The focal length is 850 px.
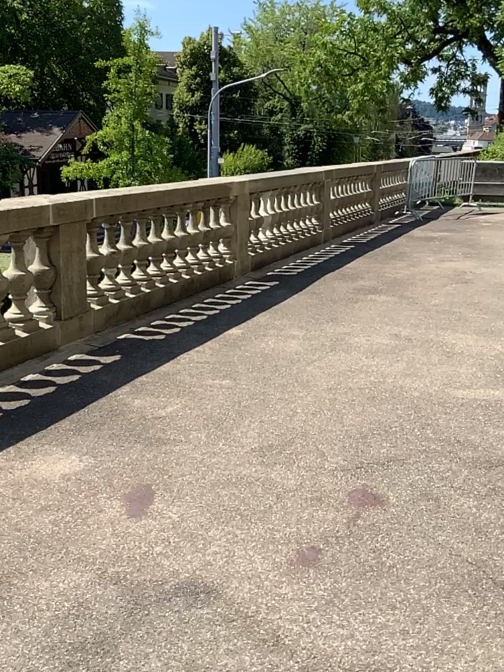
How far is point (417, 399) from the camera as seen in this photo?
16.1 feet

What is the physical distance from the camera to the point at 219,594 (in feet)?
9.50

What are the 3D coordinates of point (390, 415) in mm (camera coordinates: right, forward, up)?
(761, 4682, -437)

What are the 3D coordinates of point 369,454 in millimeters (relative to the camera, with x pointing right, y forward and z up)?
(570, 4113, -573)

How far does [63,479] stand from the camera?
12.9 ft

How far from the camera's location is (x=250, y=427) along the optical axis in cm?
458

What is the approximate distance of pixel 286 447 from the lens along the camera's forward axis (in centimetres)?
426

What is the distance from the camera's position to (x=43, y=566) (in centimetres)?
314

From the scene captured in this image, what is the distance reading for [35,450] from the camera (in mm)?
4294

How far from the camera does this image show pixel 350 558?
311cm

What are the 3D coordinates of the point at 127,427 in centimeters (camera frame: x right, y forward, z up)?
(-66, 462, -49)

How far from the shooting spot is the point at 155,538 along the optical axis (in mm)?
3299
